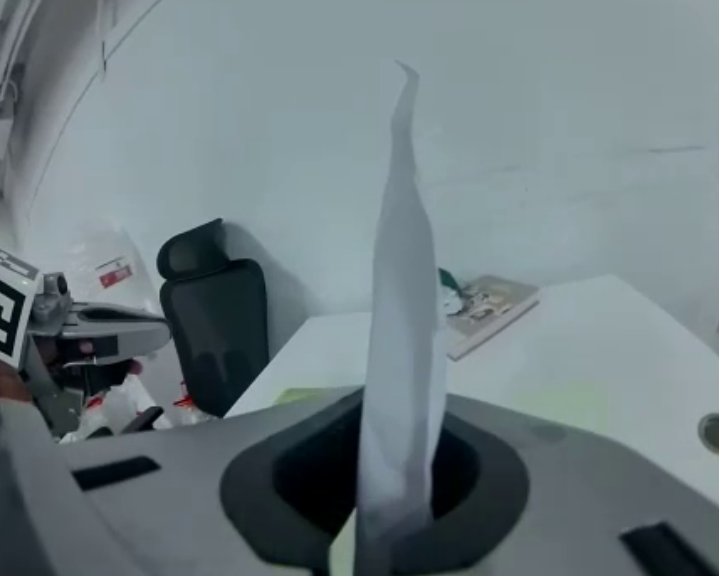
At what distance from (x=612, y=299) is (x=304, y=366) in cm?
74.0

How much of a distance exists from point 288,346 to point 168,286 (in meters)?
0.610

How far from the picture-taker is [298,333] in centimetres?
76.4

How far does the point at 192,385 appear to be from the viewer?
3.038 feet

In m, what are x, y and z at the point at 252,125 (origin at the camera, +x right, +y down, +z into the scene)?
(-0.337, -0.491, 0.663)

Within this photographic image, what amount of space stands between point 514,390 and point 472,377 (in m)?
0.076

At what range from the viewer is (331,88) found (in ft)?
1.857

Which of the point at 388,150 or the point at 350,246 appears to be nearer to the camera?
the point at 388,150

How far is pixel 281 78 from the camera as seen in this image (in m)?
0.582

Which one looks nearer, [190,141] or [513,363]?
[513,363]

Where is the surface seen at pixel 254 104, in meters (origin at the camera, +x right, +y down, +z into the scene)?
(-0.331, -0.546, 0.635)

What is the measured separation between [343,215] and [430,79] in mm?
434

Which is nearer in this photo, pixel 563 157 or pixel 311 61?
pixel 563 157

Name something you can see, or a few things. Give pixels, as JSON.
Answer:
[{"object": "sheet", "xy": [405, 281]}]

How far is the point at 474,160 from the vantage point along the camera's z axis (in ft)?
1.801

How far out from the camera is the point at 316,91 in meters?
0.579

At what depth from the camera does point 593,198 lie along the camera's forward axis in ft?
1.597

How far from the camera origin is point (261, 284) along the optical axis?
0.761 m
